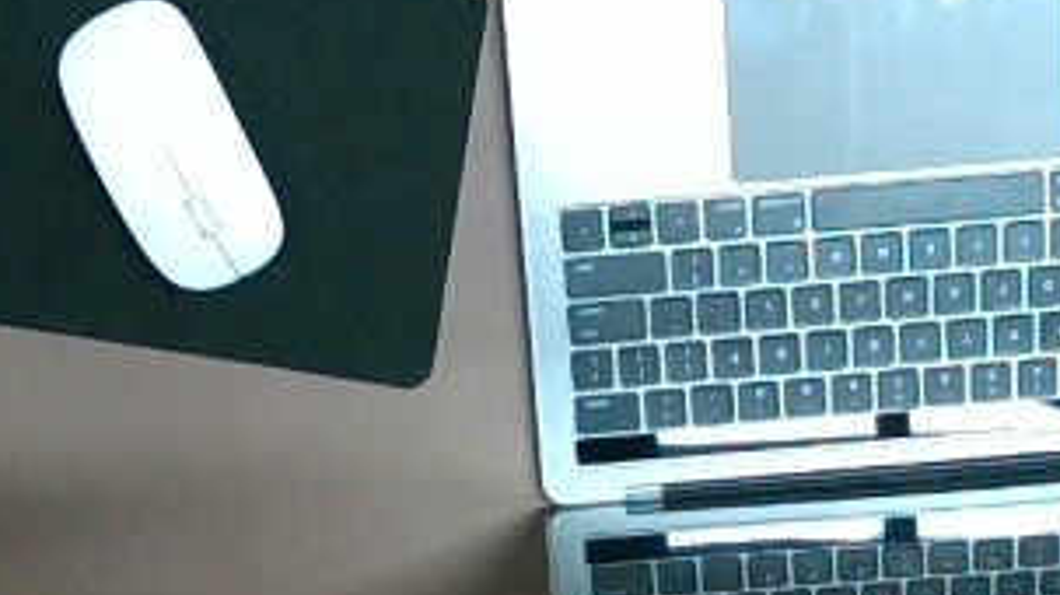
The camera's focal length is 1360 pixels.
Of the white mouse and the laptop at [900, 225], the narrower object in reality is the white mouse.
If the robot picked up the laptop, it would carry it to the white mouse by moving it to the left in the frame.
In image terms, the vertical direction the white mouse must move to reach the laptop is down.
